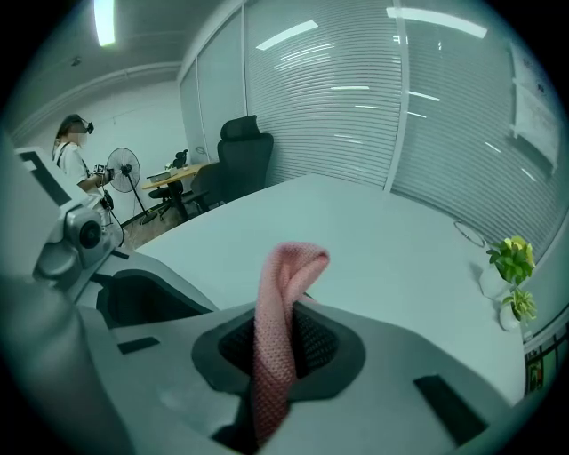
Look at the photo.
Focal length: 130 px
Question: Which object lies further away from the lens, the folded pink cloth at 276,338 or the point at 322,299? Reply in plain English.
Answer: Between the folded pink cloth at 276,338 and the point at 322,299, the more distant from the lens is the point at 322,299.

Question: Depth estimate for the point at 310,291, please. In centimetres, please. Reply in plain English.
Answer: The point at 310,291 sits 18.9 cm from the camera.

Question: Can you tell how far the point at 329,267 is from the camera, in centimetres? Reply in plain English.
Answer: The point at 329,267 appears at a camera distance of 22.3 cm.

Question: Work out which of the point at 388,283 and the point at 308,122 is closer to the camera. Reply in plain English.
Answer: Weighing the point at 388,283 against the point at 308,122 for camera distance, the nearer is the point at 388,283.

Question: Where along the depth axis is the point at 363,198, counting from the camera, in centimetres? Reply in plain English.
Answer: From the lens, the point at 363,198 is about 46.5 cm away.

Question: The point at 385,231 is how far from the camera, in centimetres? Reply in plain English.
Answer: Seen from the camera, the point at 385,231 lies at a depth of 30.0 cm.

